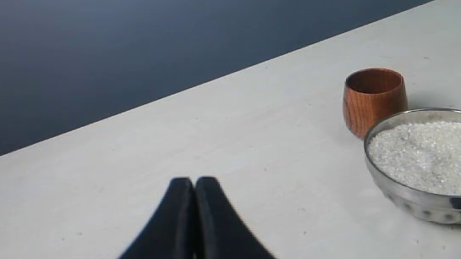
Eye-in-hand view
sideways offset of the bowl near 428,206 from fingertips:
21.6 cm right
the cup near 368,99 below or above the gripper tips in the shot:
above
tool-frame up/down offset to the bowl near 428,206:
15.4 cm down
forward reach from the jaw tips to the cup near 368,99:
37.7 cm
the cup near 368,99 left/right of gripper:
right
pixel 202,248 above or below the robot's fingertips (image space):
below
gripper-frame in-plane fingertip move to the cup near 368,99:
21.7 cm right / 10.9 cm down
